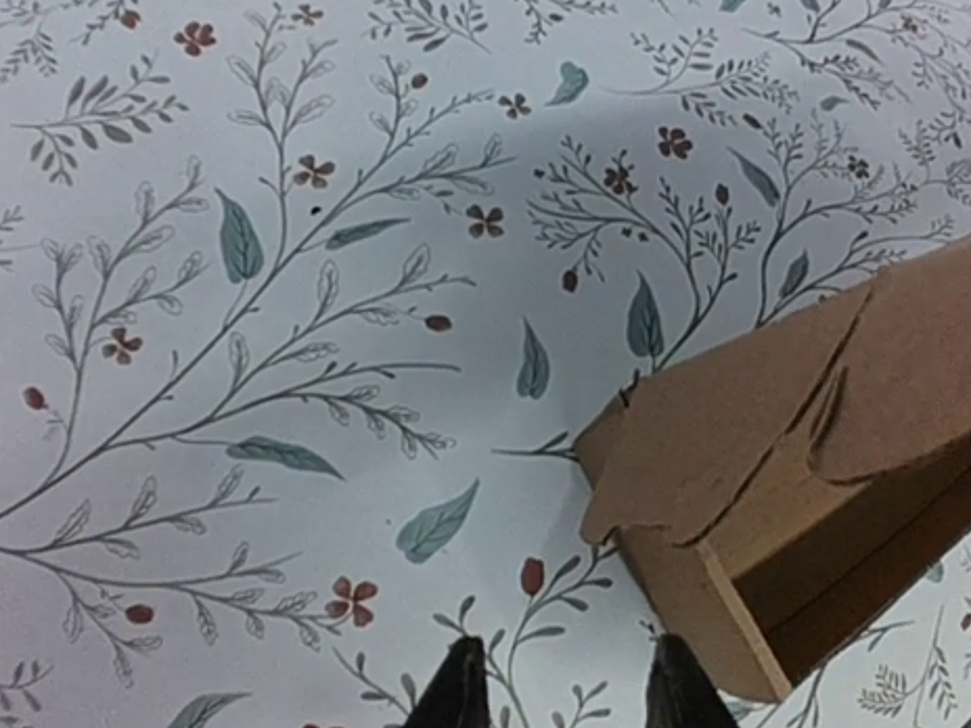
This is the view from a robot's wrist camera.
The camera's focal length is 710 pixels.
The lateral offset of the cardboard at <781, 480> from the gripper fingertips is 2.9 in right.
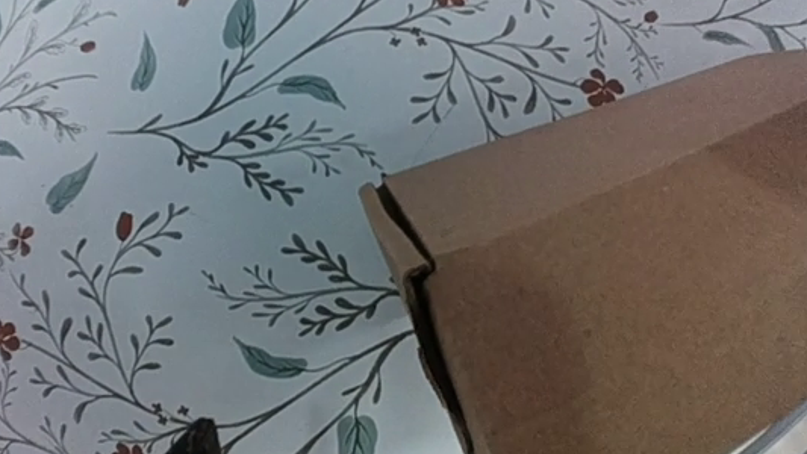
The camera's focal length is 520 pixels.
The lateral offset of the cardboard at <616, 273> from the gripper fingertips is 1.7 in right.
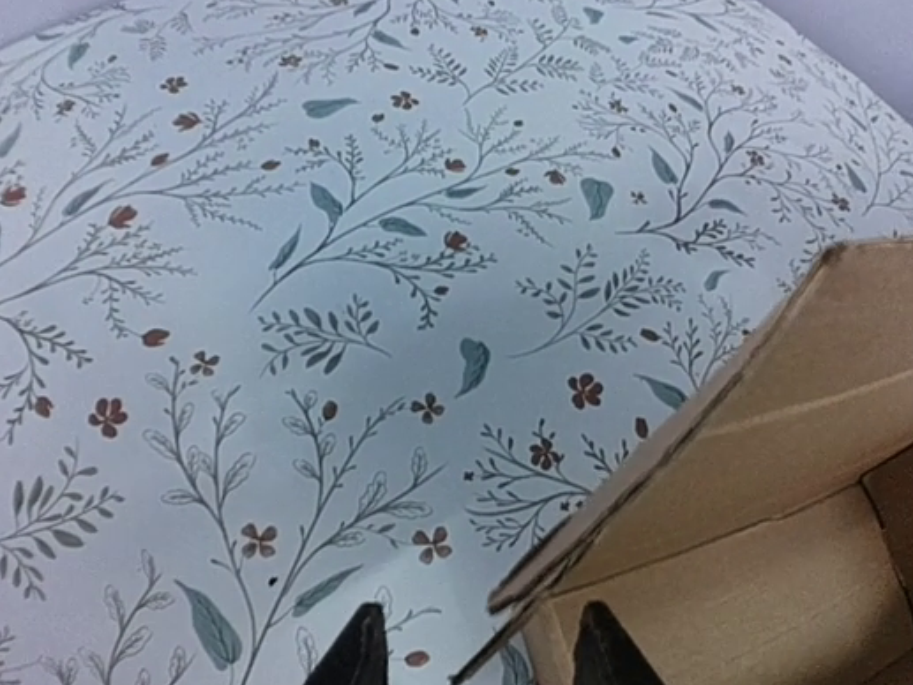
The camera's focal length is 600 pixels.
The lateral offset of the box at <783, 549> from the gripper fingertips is 5.0 in right.
